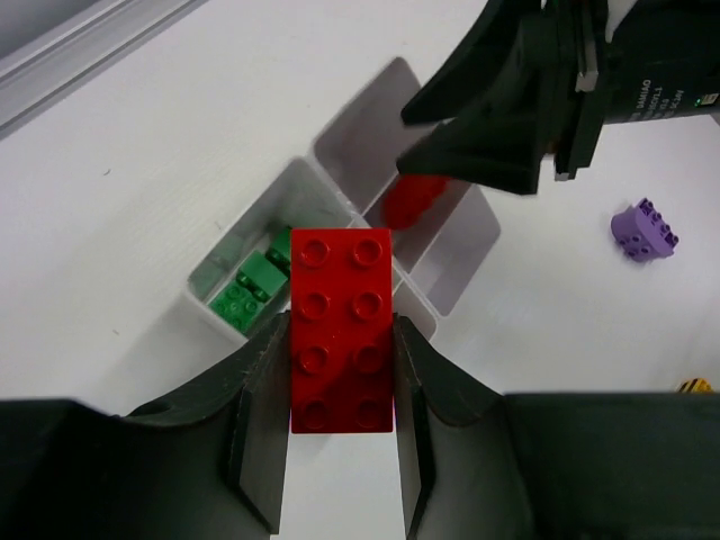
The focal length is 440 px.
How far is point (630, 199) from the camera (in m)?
0.500
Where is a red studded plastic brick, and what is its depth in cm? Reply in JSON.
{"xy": [341, 275], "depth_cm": 13.5}
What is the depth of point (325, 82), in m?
0.404
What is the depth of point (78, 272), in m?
0.310
